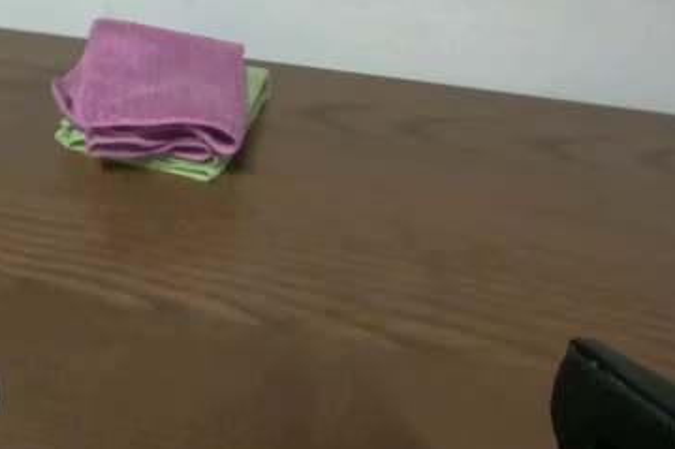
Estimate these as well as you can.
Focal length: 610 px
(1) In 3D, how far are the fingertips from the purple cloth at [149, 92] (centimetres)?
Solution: Around 34.4 centimetres.
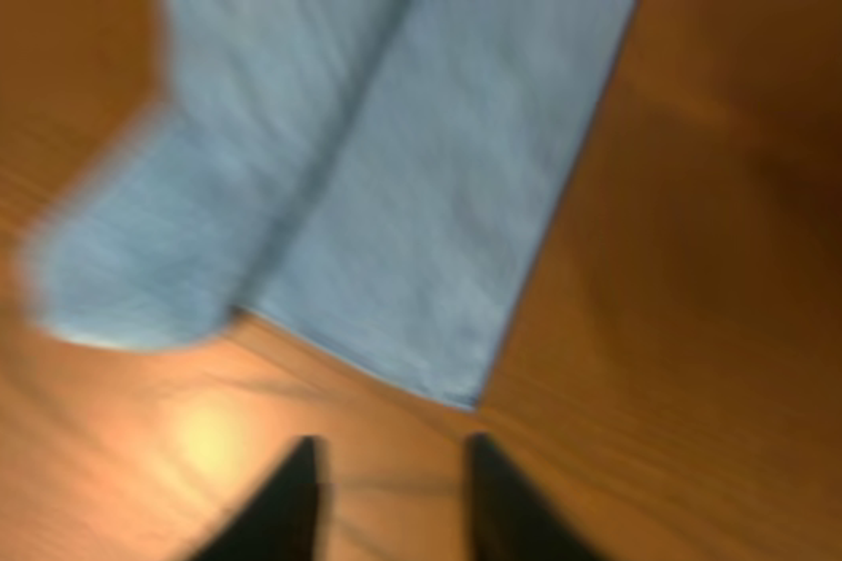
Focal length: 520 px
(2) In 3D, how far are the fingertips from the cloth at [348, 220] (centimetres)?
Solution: Around 16.3 centimetres.
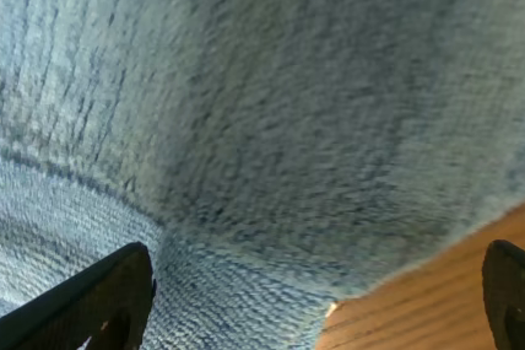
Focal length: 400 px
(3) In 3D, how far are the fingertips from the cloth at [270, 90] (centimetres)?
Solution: Around 5.0 centimetres.
